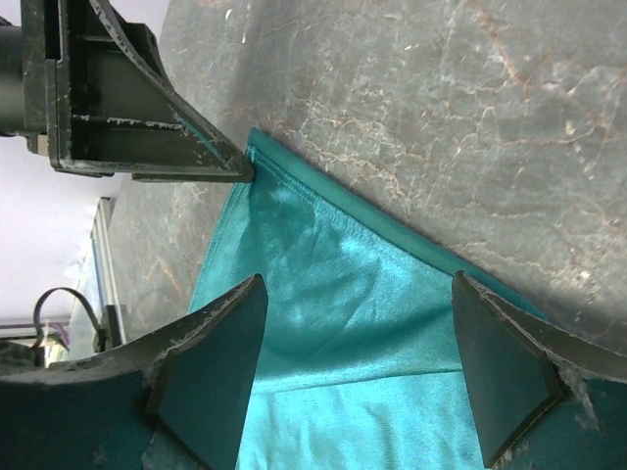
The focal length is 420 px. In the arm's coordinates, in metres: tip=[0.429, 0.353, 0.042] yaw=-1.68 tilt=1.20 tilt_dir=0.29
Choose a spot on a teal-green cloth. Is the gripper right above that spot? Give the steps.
Teal-green cloth: at (361, 401)
Going straight down, the gripper lands at: (414, 286)
Offset right in the image: about -0.033 m
Offset up in the image: about -0.051 m
Image right, in the arm's axes = (cos(yaw), sin(yaw)) = (cos(-1.68), sin(-1.68)) = (-0.109, -0.994)
Image up, in the arm's axes = (-sin(yaw), cos(yaw)) = (0.994, -0.109)
Move = offset right * image right + offset up * image up = -0.033 * (-0.109, -0.994) + (-0.051) * (0.994, -0.109) = (-0.047, 0.038) m
New position = tip + move = (0.429, 0.353) + (-0.047, 0.038) = (0.382, 0.391) m
Distance to move = sqrt((-0.047)^2 + 0.038^2) = 0.060 m
Lined up (within 0.02 m)? 0.060 >= 0.02, so no
